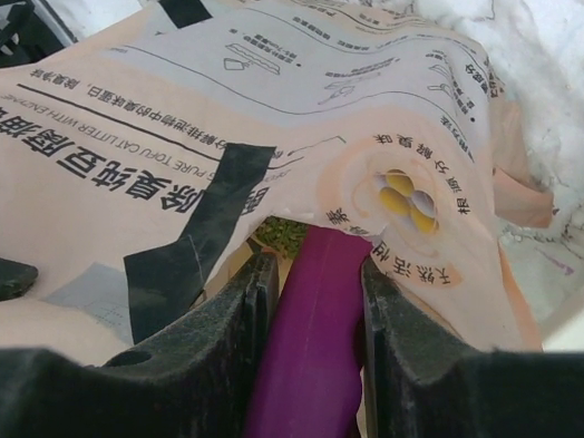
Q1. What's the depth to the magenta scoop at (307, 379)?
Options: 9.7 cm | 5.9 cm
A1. 9.7 cm

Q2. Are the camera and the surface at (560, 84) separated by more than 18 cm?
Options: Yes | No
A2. Yes

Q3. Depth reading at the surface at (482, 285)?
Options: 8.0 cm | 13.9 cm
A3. 13.9 cm

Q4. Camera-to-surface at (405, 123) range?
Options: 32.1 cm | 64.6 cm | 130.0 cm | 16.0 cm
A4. 16.0 cm

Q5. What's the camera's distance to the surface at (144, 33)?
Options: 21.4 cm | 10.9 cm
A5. 21.4 cm

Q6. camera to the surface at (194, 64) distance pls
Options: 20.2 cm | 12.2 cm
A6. 20.2 cm

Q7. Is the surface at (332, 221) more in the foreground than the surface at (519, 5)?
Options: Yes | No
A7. Yes

